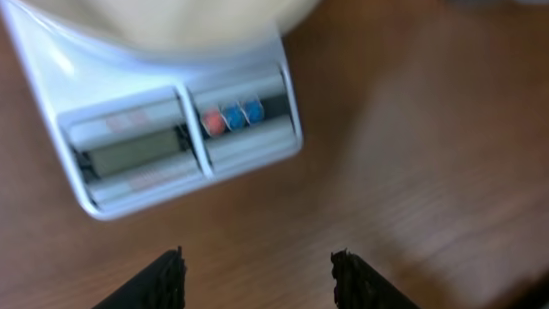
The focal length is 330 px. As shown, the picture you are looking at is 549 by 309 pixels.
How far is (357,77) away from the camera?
27.9cm

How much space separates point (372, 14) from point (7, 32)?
26.5 cm

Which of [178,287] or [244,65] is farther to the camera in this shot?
[244,65]

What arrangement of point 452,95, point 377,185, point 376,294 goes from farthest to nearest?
point 452,95 > point 377,185 > point 376,294

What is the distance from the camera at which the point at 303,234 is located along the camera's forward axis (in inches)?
10.41

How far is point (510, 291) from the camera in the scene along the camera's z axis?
377 millimetres

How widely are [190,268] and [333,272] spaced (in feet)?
0.387

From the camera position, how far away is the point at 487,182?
1.158 ft

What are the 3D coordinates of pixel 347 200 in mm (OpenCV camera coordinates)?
(62, 39, 280)

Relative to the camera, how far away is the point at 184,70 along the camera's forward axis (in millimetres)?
199

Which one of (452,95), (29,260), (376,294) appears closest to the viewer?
(376,294)

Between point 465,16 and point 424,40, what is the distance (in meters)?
0.064

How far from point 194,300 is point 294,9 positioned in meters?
0.202

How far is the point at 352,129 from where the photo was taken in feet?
0.916

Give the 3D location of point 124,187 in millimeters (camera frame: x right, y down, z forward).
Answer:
(-91, 20, 193)

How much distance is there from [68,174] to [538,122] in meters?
0.477

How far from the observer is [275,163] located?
0.251m

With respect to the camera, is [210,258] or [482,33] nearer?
[210,258]

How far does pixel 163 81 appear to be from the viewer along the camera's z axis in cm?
19.4

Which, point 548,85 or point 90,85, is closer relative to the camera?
point 90,85

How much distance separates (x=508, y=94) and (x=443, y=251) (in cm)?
18.9

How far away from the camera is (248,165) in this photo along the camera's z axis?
0.228 metres

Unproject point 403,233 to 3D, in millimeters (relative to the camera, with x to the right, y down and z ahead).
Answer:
(121, 74, 308)
